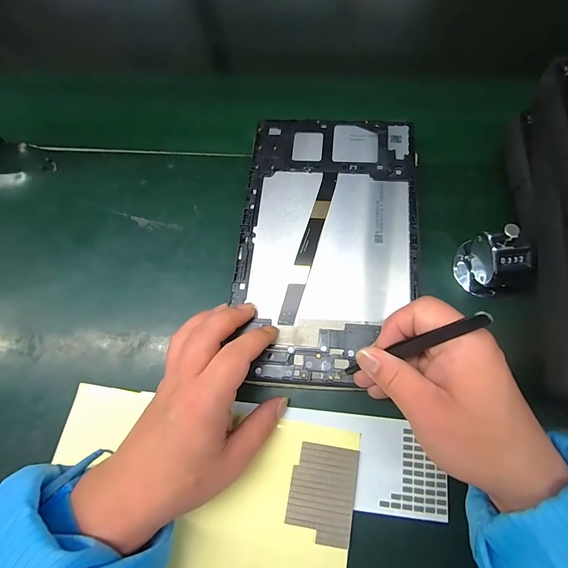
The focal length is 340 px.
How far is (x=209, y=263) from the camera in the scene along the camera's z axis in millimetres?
320

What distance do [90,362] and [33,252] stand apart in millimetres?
127

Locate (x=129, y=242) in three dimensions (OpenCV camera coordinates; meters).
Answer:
(-0.145, -0.041, 0.336)

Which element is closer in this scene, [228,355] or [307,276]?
[228,355]

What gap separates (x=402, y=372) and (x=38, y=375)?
0.987 feet

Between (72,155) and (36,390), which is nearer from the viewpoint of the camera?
(36,390)

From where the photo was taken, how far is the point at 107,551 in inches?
7.96

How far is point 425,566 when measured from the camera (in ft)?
0.785

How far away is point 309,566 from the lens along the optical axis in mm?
244

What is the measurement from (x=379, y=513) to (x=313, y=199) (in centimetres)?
25.1

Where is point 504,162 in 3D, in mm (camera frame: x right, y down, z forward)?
(202, -112, 283)

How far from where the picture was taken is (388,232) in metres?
0.278

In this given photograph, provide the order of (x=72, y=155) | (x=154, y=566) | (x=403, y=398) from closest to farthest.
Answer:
1. (x=403, y=398)
2. (x=154, y=566)
3. (x=72, y=155)

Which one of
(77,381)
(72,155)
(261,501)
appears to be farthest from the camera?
(72,155)

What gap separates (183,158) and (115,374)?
21.8cm

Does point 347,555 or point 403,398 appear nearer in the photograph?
point 403,398

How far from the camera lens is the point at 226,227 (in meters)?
0.325

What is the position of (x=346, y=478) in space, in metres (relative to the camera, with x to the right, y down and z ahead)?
(0.048, 0.144, 0.256)

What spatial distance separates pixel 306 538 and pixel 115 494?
0.132 meters

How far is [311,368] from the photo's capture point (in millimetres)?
258

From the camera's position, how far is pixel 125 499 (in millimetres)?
213

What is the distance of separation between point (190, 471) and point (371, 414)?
0.453 feet

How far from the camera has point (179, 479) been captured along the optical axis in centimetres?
21.4
